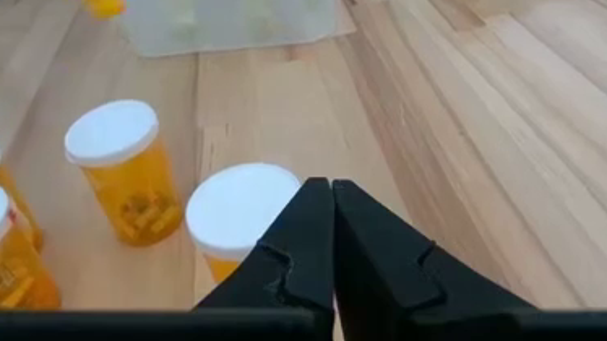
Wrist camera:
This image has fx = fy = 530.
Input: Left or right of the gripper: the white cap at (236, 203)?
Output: Left, as far as I can tell.
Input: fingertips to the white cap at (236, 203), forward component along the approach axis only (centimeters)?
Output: 7.7 cm or so.
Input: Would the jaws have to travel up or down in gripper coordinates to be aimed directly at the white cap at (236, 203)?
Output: It's down.
